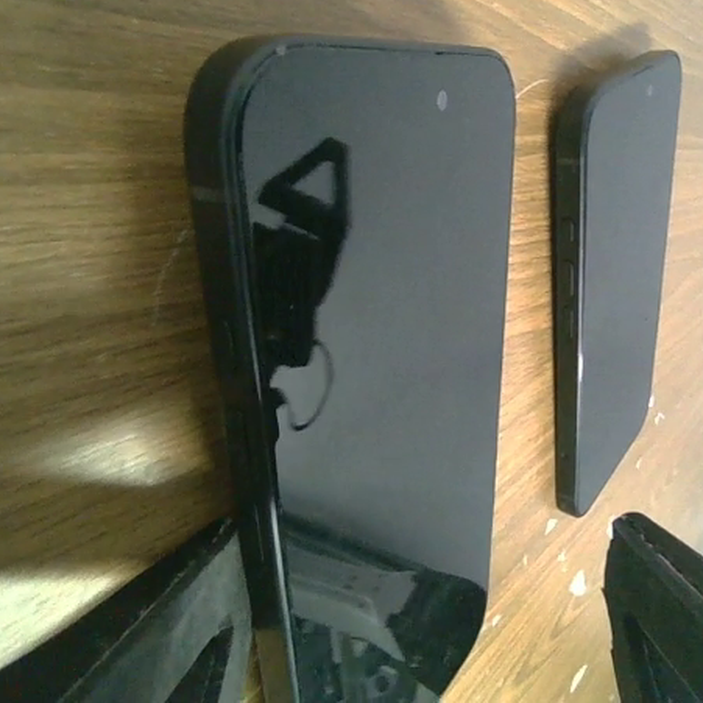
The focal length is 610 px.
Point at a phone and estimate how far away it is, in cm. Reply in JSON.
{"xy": [616, 122], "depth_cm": 15.7}
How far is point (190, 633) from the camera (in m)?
0.076
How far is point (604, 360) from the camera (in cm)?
19.5
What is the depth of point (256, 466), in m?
0.082
